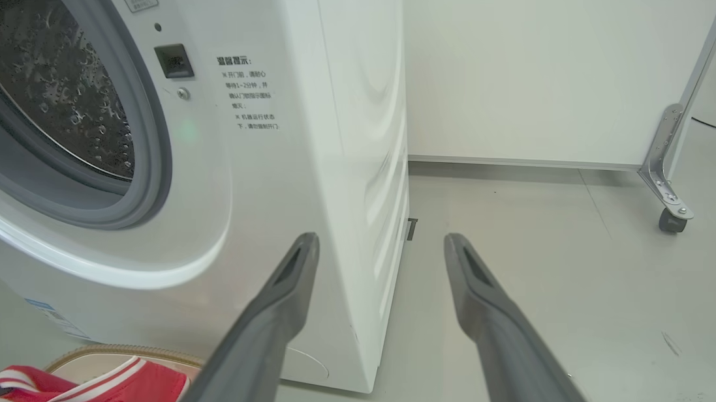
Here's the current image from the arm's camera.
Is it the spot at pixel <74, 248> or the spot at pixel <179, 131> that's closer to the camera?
The spot at pixel <179, 131>
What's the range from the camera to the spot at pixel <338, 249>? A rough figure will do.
Approx. 285 mm
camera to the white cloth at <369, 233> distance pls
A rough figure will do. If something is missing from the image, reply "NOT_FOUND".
NOT_FOUND
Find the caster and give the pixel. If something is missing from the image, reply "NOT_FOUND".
<669, 220>
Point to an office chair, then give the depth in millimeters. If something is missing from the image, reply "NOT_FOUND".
NOT_FOUND
